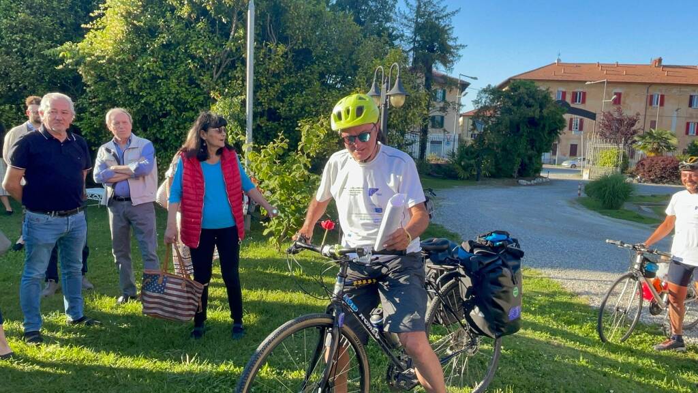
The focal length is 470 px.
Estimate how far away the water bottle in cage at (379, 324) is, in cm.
279.7
